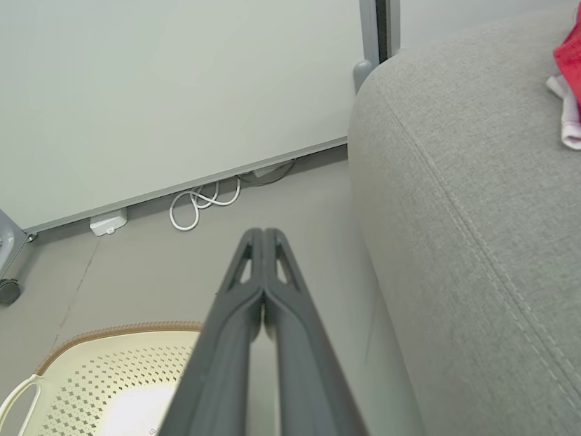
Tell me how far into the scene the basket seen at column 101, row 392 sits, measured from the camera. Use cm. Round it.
50 cm
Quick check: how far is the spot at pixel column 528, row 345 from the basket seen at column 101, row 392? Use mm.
566 mm
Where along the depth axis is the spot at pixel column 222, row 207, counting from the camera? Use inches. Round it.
33 in
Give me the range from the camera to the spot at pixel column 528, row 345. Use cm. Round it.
18 cm
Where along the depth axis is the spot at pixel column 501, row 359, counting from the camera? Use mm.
185 mm
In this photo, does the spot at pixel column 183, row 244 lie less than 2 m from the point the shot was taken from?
yes
